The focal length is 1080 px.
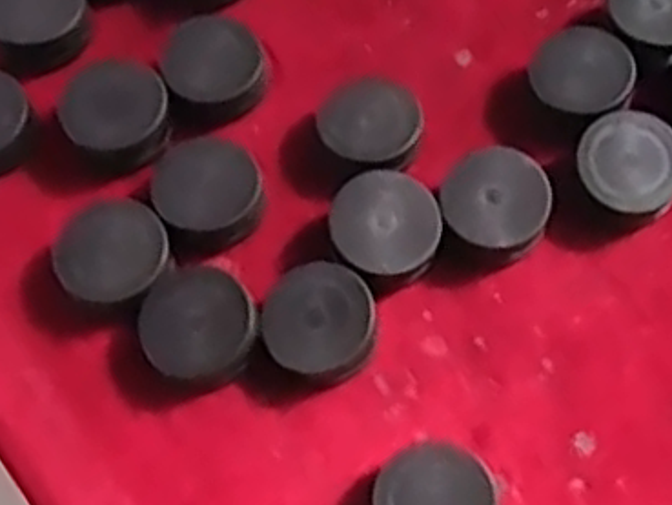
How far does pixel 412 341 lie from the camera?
1.065ft

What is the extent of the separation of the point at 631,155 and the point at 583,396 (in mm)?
75

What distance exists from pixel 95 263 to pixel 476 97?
0.443 feet

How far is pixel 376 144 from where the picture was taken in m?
0.33

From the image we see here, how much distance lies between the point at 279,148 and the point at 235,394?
3.21 inches

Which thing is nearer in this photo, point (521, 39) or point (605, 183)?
point (605, 183)

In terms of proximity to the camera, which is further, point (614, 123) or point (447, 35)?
point (447, 35)

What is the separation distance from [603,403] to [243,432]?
106mm

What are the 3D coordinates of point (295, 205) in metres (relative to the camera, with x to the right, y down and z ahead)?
(-0.012, -0.015, 0.341)

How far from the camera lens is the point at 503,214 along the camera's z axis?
321mm

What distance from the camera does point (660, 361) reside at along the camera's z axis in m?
0.32

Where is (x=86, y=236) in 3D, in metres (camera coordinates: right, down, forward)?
(-0.074, -0.005, 0.325)

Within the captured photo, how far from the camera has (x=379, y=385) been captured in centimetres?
32.0

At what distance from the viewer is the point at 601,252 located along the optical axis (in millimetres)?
331

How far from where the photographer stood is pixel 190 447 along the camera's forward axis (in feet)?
1.03

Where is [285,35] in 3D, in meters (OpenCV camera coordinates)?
(-0.017, -0.074, 0.365)

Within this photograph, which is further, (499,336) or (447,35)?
(447,35)

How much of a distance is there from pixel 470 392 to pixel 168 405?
0.09 meters

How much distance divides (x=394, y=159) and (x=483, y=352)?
6.5 cm

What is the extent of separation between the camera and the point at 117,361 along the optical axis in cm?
32.4

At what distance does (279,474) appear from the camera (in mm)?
309
